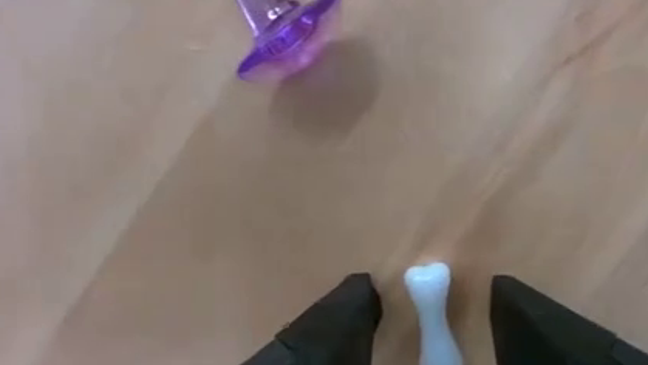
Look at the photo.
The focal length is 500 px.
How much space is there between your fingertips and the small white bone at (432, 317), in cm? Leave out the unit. 1.9
